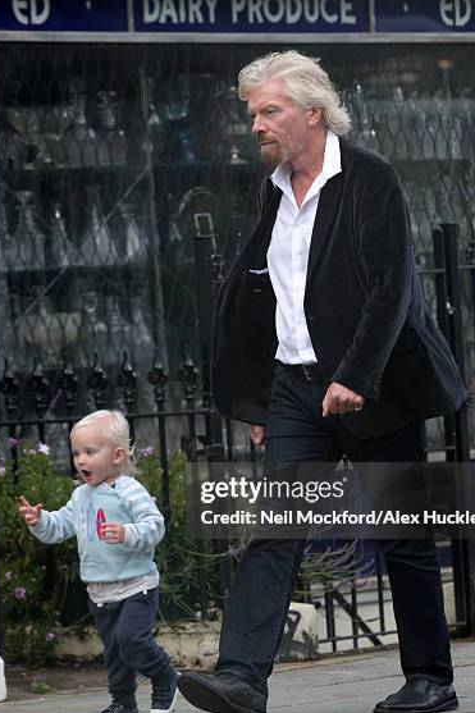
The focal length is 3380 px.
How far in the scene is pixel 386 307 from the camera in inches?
370

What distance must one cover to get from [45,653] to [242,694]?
416 centimetres

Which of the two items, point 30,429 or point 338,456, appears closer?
point 338,456

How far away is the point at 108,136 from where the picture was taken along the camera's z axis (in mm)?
16333

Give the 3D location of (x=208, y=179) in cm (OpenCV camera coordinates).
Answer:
(-14, -87, 1663)

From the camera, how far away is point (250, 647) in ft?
31.5

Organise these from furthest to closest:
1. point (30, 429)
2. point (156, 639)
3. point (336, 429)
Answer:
point (30, 429)
point (156, 639)
point (336, 429)

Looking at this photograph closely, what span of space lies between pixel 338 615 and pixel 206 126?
265cm

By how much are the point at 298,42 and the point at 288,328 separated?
6.87 m

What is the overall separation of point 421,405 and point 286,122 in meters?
0.91

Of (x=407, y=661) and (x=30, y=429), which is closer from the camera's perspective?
(x=407, y=661)

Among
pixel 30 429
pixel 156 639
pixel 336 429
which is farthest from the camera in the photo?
pixel 30 429

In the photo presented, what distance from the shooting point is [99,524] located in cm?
1053

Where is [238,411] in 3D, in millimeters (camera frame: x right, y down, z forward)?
(4, 167, 10268)

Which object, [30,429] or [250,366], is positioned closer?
[250,366]

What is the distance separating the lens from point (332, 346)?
31.7 feet

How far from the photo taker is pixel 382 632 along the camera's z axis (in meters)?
14.0

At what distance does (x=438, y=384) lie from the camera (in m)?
9.77

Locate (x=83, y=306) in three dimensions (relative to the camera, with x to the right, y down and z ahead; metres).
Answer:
(-0.74, -0.24, 16.16)

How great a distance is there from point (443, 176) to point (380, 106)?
1.69 ft

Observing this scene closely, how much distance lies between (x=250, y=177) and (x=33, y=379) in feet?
12.4

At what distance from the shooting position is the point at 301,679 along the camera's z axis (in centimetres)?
1237

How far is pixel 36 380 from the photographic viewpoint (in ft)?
43.4
